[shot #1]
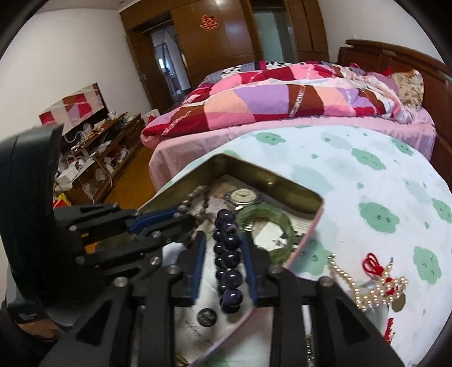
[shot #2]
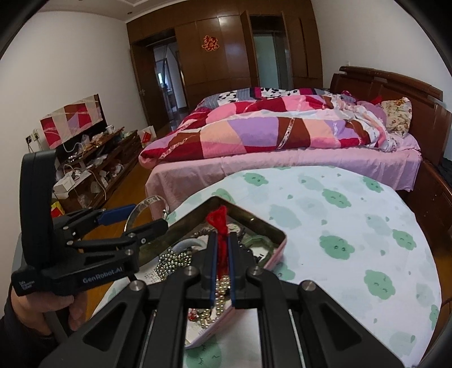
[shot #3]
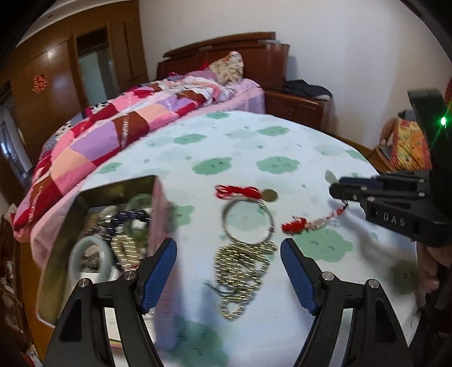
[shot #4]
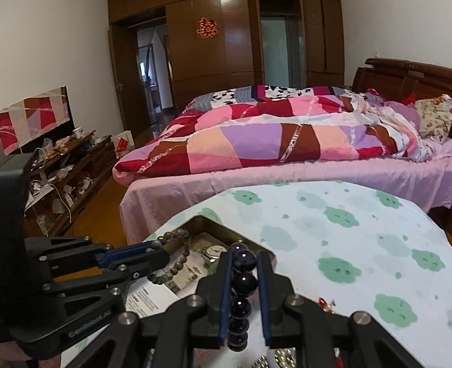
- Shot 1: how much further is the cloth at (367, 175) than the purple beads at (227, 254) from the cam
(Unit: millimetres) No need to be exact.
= 68
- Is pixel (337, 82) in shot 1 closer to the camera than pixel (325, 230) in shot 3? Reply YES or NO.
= NO.
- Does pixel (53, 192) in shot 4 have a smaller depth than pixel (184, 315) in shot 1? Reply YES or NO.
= NO.
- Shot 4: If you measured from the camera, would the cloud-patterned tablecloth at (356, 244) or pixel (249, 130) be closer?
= cloud-patterned tablecloth at (356, 244)
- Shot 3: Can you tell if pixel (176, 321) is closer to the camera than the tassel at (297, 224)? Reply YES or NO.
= YES.
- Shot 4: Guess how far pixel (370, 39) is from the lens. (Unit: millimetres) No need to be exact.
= 1898
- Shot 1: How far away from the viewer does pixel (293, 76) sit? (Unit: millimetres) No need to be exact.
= 796
